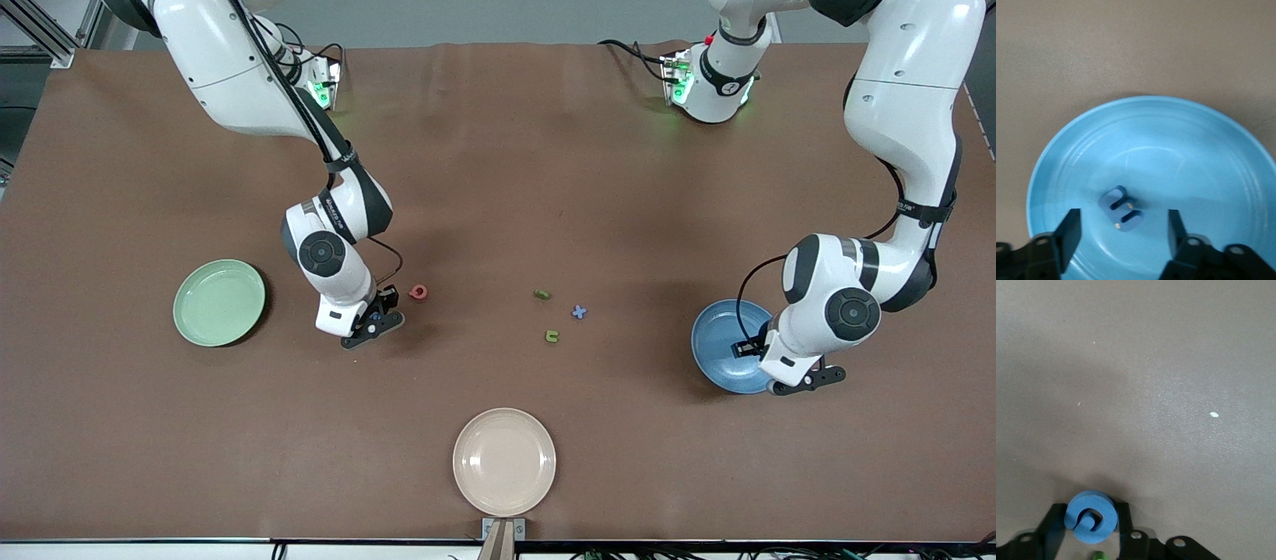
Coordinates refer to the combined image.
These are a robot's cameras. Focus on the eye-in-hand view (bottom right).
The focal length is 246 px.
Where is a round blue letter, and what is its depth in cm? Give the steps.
Pixel: (1090, 514)
Edge pixels: (1073, 498), (1110, 534)
Size in the image = √((1110 − 1073)² + (534 − 498)²) = 52 px
Actual size ≈ 3.2 cm
Distance from the camera = focal length × actual size ÷ size in the image = 246 × 3.2 ÷ 52 = 15.1 cm
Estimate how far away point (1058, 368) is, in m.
0.143
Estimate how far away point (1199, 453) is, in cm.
15.2
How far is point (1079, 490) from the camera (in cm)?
15.3
